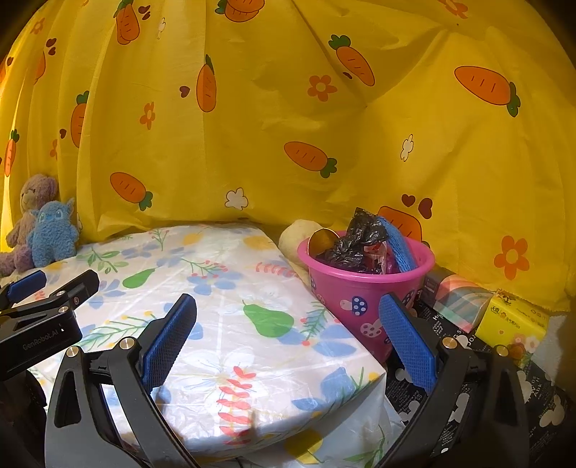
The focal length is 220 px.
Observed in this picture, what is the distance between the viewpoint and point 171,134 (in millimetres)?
477

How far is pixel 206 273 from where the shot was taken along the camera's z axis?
1.387ft

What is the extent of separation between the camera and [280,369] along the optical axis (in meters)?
0.22

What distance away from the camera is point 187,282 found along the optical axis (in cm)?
38.8

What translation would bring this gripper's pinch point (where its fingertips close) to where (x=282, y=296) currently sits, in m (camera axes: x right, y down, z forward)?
(-0.008, 0.063, 0.229)

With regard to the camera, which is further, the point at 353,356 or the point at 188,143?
the point at 188,143

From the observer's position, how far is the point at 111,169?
499mm

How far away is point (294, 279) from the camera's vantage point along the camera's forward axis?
0.40m

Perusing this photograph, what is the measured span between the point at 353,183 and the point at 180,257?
0.54 meters

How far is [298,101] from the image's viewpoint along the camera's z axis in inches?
22.31

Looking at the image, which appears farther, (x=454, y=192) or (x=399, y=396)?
(x=454, y=192)

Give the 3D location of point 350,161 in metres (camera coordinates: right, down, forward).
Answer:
(0.202, -0.234, 0.652)

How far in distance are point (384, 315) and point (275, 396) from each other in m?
0.16

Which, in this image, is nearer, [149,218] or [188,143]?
[188,143]

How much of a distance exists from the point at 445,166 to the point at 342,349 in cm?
42.5

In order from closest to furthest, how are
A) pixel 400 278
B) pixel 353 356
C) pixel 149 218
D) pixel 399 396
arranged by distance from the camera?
pixel 353 356
pixel 400 278
pixel 399 396
pixel 149 218

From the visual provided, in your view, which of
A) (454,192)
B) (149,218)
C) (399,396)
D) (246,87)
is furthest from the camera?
(149,218)

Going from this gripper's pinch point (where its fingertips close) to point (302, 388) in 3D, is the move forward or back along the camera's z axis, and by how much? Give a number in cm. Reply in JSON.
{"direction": "forward", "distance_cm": 6.6}

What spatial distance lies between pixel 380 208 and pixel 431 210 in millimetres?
148

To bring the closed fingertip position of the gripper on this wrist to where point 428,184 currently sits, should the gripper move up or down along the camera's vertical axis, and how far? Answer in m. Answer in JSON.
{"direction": "up", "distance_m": 0.155}

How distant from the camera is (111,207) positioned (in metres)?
0.52

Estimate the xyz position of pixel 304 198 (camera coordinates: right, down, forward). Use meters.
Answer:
(0.056, -0.118, 0.693)

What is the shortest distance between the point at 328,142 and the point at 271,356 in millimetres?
595

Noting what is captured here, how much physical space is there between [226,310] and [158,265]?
0.24 m

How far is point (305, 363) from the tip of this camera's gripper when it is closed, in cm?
15.2

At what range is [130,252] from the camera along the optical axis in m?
0.49

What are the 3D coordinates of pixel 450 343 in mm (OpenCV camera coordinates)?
(64, 42, 62)
